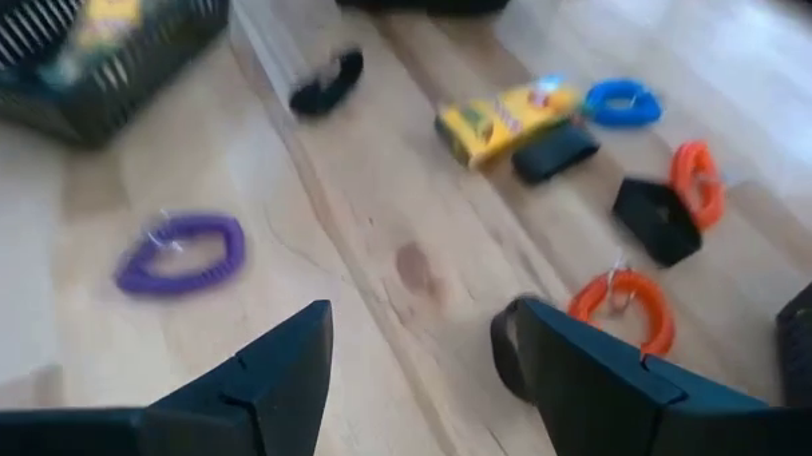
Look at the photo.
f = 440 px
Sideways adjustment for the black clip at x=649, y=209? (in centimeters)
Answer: right: 12.6 centimeters
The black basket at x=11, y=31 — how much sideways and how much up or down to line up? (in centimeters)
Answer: left: 23.1 centimeters and up: 8.1 centimeters
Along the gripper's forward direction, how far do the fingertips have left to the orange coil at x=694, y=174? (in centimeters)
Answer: about 16.5 centimeters
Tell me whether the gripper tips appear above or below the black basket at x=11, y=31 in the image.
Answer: below
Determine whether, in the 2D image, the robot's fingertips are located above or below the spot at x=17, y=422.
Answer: above
